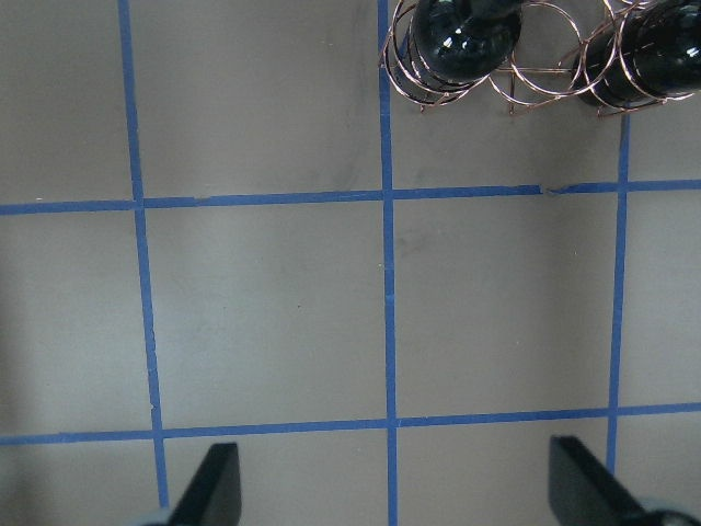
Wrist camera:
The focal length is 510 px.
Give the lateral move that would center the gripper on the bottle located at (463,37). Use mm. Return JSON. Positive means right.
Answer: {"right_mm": 57}
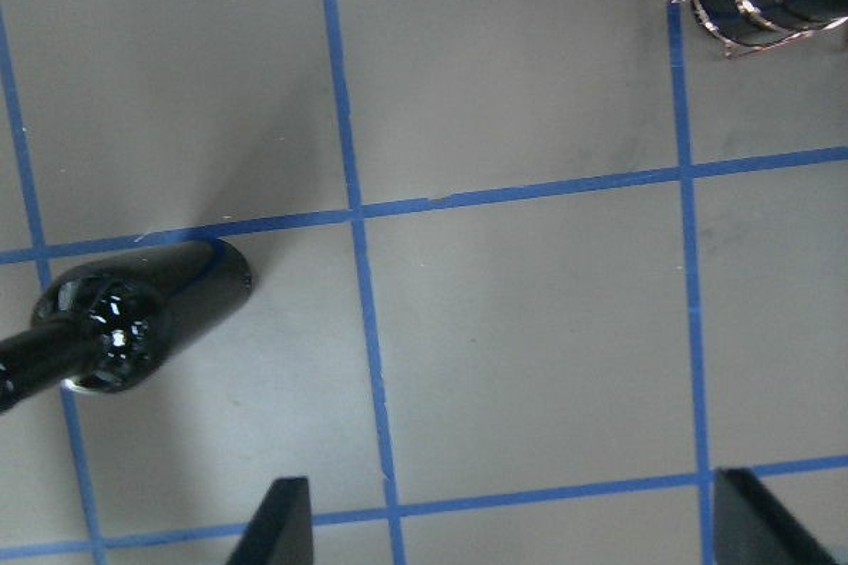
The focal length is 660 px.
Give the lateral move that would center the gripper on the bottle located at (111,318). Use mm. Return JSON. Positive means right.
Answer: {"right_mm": -187}
